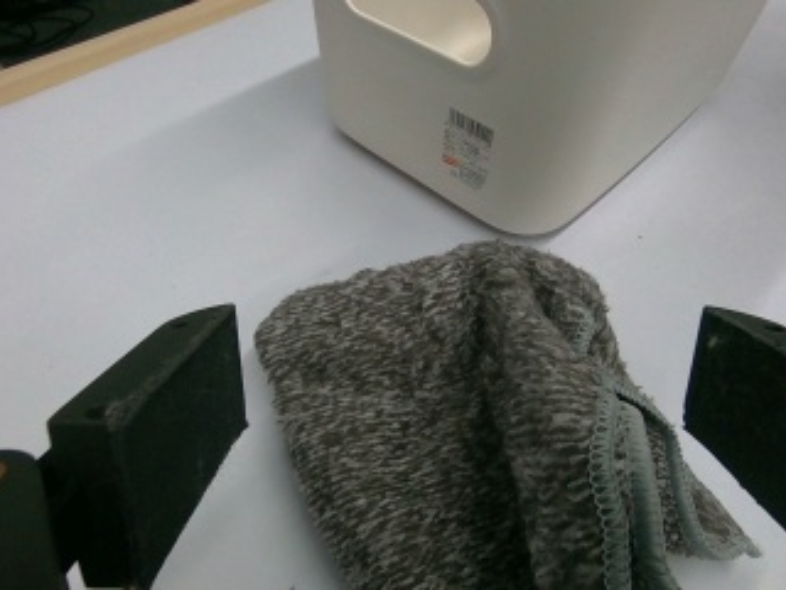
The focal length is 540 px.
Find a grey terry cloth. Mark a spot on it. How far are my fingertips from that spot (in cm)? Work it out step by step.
Where the fingertips would meet: at (463, 330), depth ≈ 11.4 cm
Grey terry cloth: at (494, 475), depth ≈ 16.8 cm
Ahead = object depth − fingertip depth = 16.8 − 11.4 = 5.4 cm
Right of the fingertips ≈ 1.5 cm
Down from the fingertips ≈ 4.9 cm
Distance = √(ahead² + right² + down²) = √(5.4² + 1.5² + 4.9²) = 7.4 cm
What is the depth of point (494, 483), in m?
0.167
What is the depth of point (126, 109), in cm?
34.2
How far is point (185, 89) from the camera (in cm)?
35.8
